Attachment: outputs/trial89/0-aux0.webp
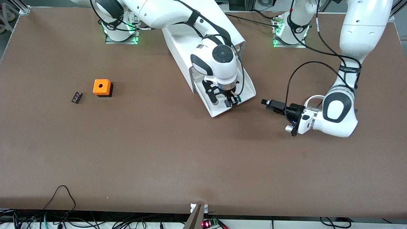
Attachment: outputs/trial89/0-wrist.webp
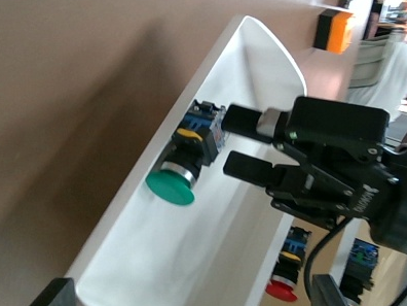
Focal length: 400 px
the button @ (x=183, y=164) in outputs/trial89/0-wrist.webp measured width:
0.04 meters
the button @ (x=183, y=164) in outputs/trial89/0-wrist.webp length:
0.08 meters
